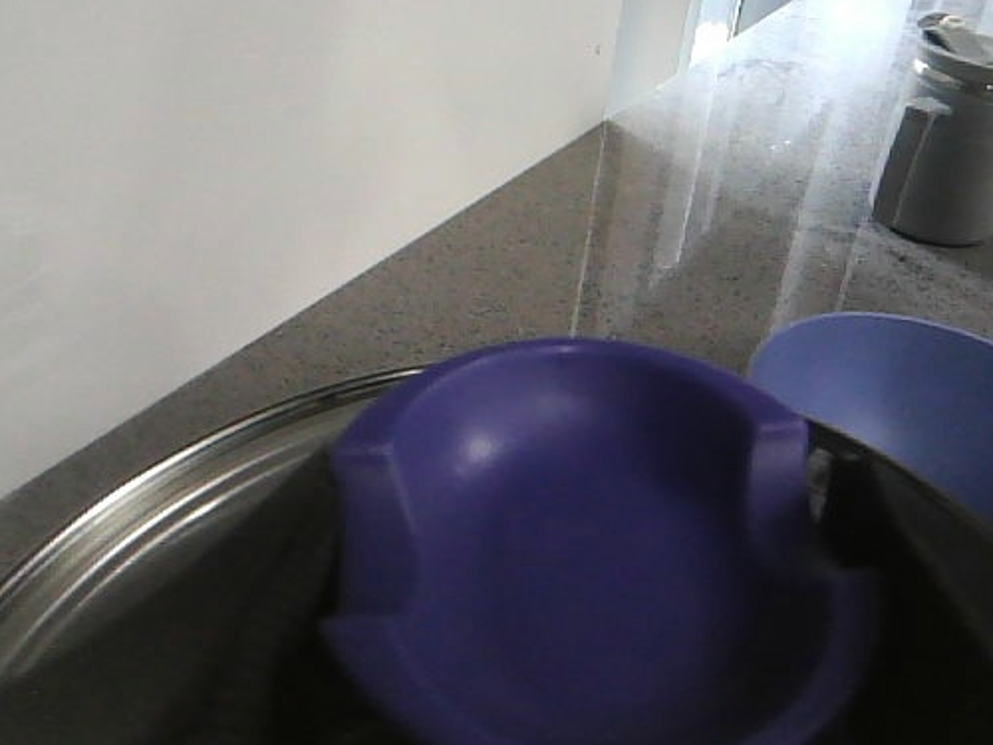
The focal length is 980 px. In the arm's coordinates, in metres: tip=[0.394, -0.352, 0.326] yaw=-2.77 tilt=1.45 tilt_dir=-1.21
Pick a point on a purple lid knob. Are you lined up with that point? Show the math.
Purple lid knob: at (600, 521)
Going straight down, the gripper lands at: (597, 519)
Error right in the picture ≈ 0.001 m
Error up in the picture ≈ -0.007 m
Picture right, in the arm's axes = (cos(yaw), sin(yaw)) = (cos(-2.77), sin(-2.77)) = (-0.932, -0.363)
Picture up, in the arm's axes = (-sin(yaw), cos(yaw)) = (0.363, -0.932)
Move = error right × picture right + error up × picture up = 0.001 × (-0.932, -0.363) + (-0.007) × (0.363, -0.932) = (-0.003, 0.006) m
Goal = tip + move = (0.394, -0.352) + (-0.003, 0.006) = (0.391, -0.346) m
Distance to move = √((-0.003)² + 0.006²) = 0.007 m
Lined up (within 0.02 m)? 0.007 < 0.02, so yes
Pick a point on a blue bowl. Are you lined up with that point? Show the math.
Blue bowl: at (978, 418)
Going straight down, the gripper lands at: (597, 519)
Error right in the picture ≈ 0.191 m
Error up in the picture ≈ 0.262 m
Picture right, in the arm's axes = (cos(yaw), sin(yaw)) = (cos(-2.77), sin(-2.77)) = (-0.932, -0.363)
Picture up, in the arm's axes = (-sin(yaw), cos(yaw)) = (0.363, -0.932)
Move = error right × picture right + error up × picture up = 0.191 × (-0.932, -0.363) + 0.262 × (0.363, -0.932) = (-0.083, -0.314) m
Goal = tip + move = (0.394, -0.352) + (-0.083, -0.314) = (0.311, -0.666) m
Distance to move = √((-0.083)² + (-0.314)²) = 0.325 m
Lined up (within 0.02 m)? 0.325 ≥ 0.02, so no
